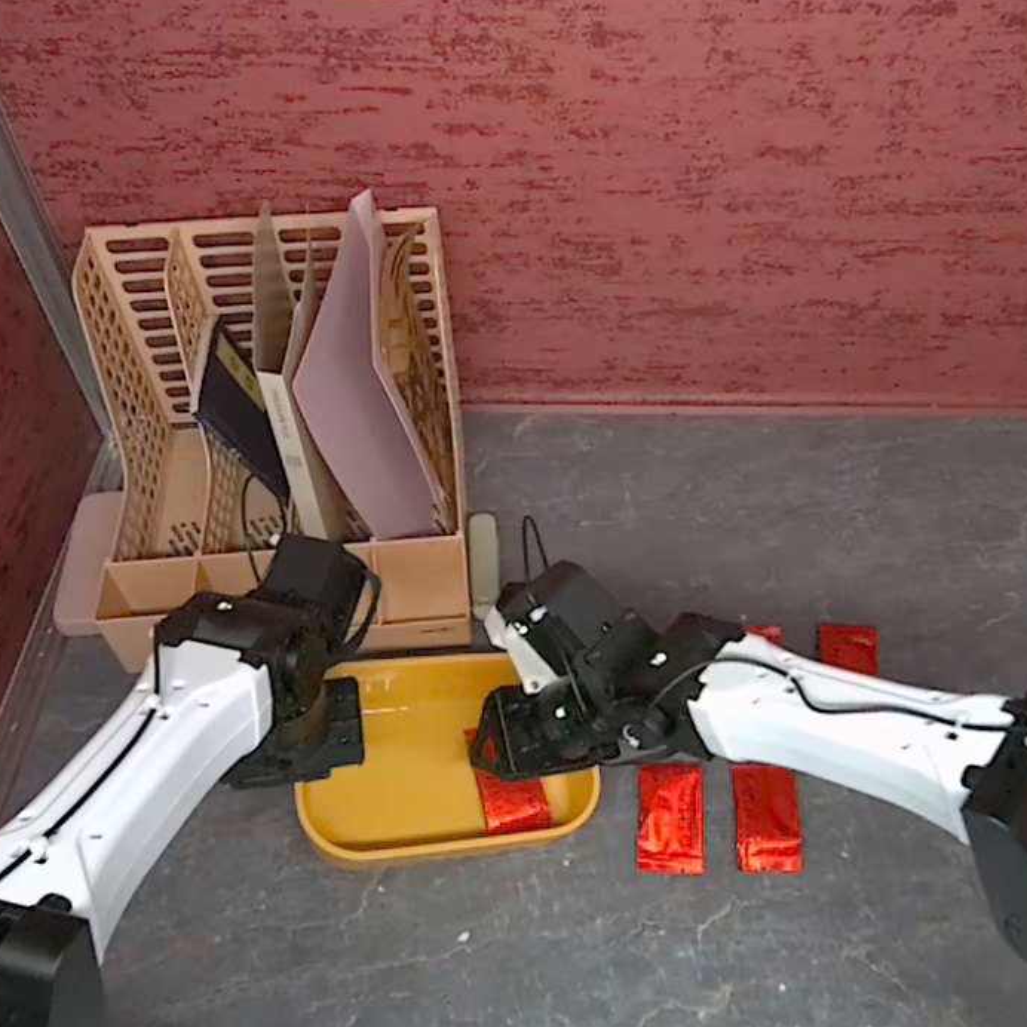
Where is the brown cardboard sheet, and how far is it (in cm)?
(269, 258), 101.9 cm
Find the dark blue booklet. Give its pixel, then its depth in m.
(227, 407), 0.999 m
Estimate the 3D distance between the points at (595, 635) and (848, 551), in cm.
50.0
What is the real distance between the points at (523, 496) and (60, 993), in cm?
78.4
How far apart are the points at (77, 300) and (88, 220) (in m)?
0.160
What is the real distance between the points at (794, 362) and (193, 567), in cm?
68.2
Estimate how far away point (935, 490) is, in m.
1.170
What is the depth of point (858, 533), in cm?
113.2
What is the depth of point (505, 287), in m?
1.140
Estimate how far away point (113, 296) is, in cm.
104.7
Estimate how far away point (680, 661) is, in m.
0.656
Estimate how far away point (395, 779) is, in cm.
91.6
